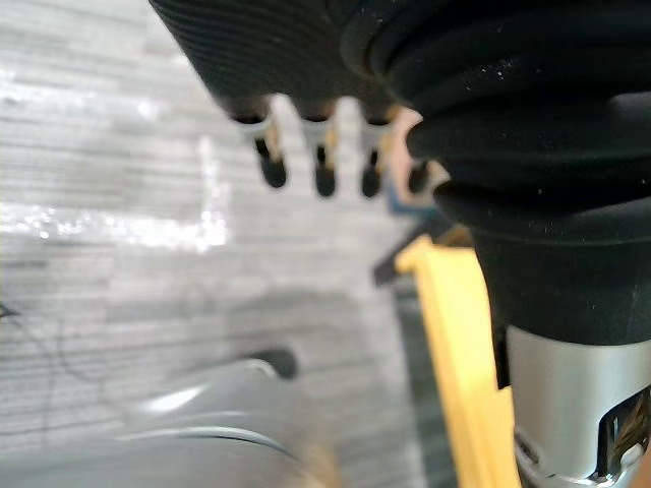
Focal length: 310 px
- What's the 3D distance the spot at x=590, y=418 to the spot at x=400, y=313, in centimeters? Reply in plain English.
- I'd say 54.7 centimeters.
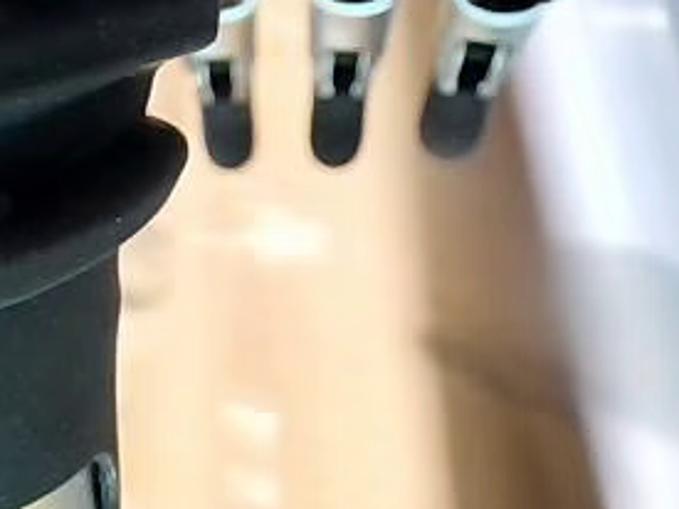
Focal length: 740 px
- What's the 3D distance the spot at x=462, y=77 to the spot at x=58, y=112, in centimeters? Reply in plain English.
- I'd say 11.1 centimeters.
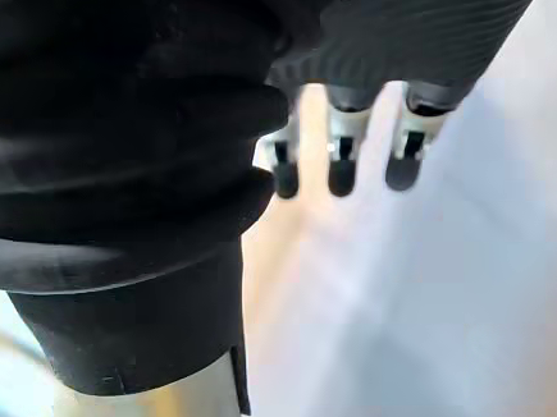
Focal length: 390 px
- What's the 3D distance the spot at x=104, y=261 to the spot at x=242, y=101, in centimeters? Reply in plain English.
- I'd say 3.2 centimeters.
